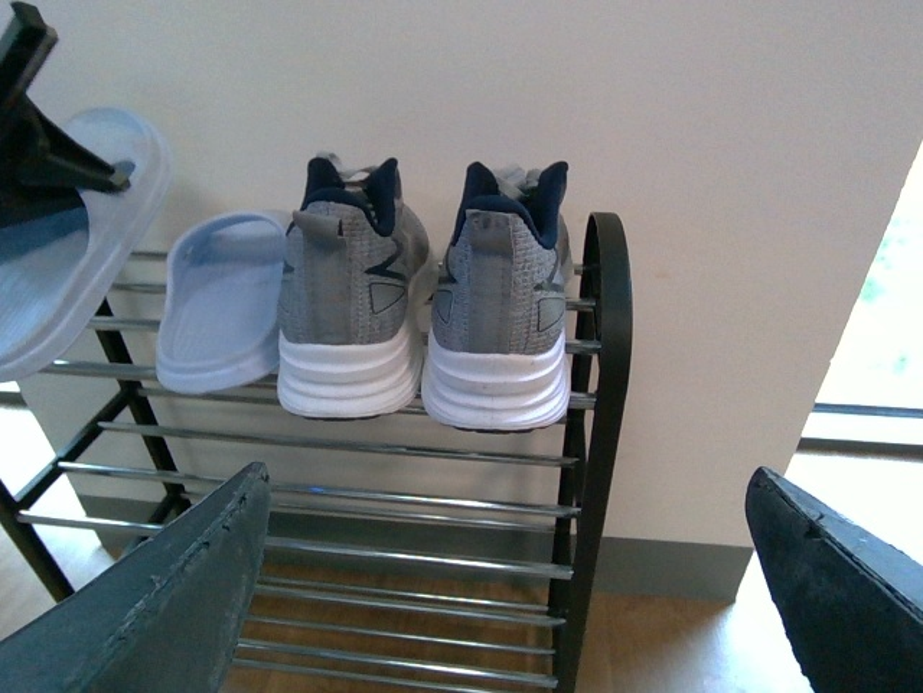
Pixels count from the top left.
### Is the shoe rack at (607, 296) on the left or right of the gripper as seen in the photo? Tell me briefly.
I'd say right.

### how far do I still have to push forward to be even with the grey knit sneaker at (495, 376)
Tell me briefly.
Looks like 175 mm.

### How far is the shoe rack in front of your fingers, counting only the direction they point? Tell me briefly.
Around 200 mm to go.

